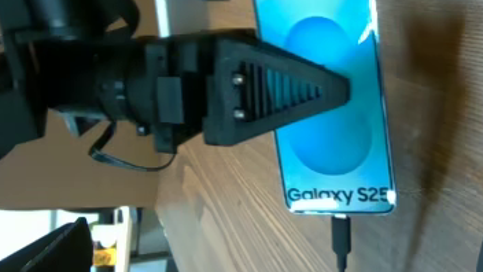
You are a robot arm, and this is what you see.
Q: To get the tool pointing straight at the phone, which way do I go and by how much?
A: 1.5 centimeters right, then 0.8 centimeters up
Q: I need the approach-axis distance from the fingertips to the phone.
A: 16.9 centimeters
